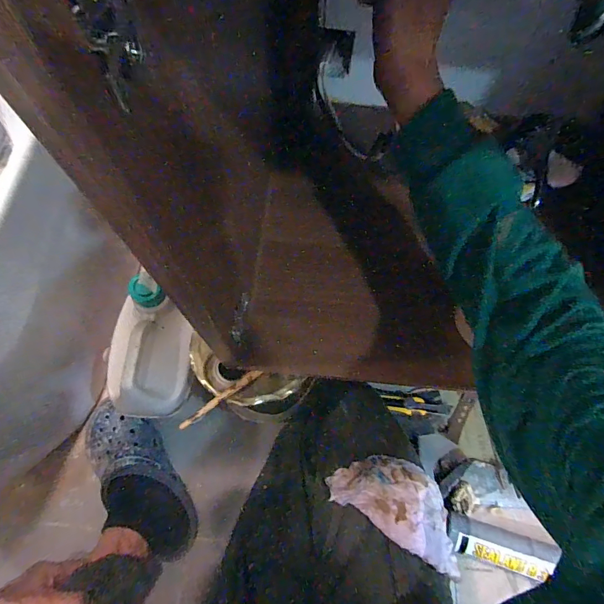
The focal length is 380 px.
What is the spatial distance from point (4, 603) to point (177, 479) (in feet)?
0.759

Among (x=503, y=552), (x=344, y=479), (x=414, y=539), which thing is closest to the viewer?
(x=414, y=539)

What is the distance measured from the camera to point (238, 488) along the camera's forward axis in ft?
1.949

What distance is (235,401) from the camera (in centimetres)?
43.6

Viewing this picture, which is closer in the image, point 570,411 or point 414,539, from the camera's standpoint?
point 570,411

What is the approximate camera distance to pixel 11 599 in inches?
14.37

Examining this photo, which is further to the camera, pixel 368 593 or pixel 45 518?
pixel 45 518

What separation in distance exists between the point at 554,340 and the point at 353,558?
1.173ft

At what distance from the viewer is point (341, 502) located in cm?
45.6

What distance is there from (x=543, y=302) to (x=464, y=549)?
44.3cm

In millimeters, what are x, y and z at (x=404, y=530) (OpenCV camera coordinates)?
(120, 268, 439)

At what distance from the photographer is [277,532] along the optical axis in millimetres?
521

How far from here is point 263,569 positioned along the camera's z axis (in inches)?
19.84

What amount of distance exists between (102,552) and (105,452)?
0.146 m

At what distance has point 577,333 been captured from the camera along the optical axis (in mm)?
272

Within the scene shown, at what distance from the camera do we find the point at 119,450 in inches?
21.68

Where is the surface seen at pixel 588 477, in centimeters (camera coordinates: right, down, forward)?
(20.4, 12.4, 26.7)

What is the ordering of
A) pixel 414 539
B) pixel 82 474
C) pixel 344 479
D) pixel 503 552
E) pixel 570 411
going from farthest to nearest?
pixel 82 474, pixel 503 552, pixel 344 479, pixel 414 539, pixel 570 411

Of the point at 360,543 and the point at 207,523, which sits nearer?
the point at 360,543

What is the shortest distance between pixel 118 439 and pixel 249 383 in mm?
265

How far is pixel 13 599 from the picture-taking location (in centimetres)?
36.5

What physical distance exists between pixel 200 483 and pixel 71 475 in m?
0.201

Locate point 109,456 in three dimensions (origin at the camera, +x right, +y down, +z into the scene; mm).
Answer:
(-282, 227, 551)
